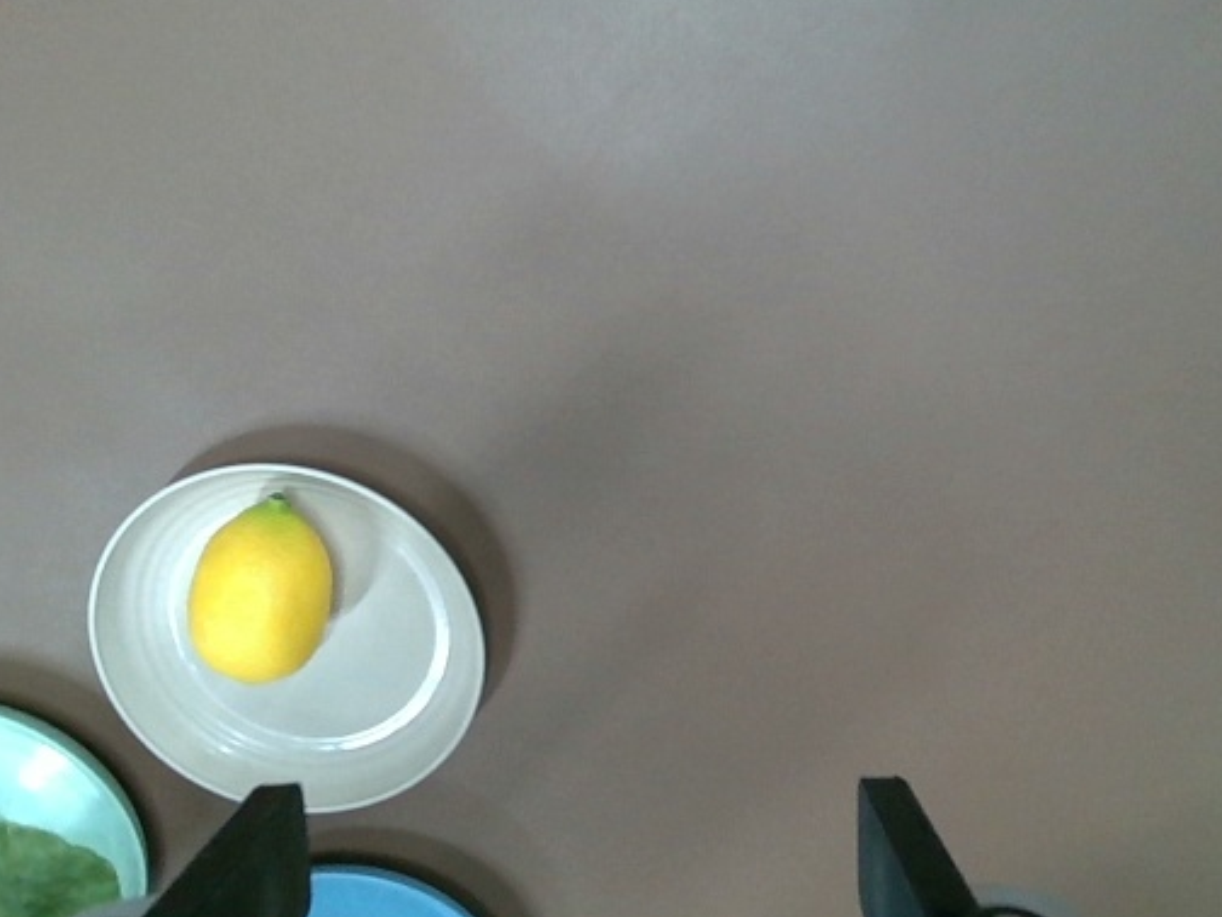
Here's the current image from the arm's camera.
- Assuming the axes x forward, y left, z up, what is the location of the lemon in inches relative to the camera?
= [16.5, 6.8, -2.6]
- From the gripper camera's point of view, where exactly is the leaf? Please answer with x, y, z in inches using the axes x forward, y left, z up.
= [19.5, 13.6, -9.0]
